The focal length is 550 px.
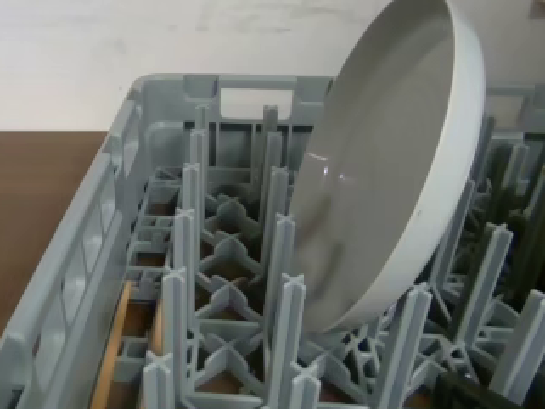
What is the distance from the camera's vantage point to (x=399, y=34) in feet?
1.073

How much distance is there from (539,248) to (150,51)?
39.4 cm

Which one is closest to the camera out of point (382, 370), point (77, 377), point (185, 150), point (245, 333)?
point (77, 377)

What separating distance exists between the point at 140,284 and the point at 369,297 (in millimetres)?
172

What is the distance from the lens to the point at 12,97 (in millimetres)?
569

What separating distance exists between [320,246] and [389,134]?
0.085m

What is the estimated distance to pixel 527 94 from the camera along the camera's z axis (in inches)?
19.64

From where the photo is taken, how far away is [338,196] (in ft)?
1.219

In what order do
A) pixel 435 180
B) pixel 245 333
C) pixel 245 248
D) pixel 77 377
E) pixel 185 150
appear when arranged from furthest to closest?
pixel 185 150 → pixel 245 248 → pixel 245 333 → pixel 77 377 → pixel 435 180

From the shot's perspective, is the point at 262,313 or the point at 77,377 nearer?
the point at 77,377

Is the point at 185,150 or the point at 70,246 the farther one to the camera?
the point at 185,150

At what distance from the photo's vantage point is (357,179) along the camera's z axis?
0.359m

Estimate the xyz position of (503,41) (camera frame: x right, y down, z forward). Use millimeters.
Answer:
(232, -168, 618)

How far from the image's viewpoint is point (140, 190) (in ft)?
1.407

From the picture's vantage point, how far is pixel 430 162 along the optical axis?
23.3 cm

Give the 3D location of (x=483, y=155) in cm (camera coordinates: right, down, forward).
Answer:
(16.4, -4.0, 48.1)

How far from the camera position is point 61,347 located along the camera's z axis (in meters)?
0.239

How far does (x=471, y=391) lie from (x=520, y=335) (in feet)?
0.663

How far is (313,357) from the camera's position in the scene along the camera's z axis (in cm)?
31.5

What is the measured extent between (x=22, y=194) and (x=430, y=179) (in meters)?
0.377

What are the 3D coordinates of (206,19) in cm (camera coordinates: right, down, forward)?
(-6.9, -19.0, 56.1)

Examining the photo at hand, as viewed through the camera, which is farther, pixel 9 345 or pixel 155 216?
pixel 155 216

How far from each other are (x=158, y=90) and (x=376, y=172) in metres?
0.215
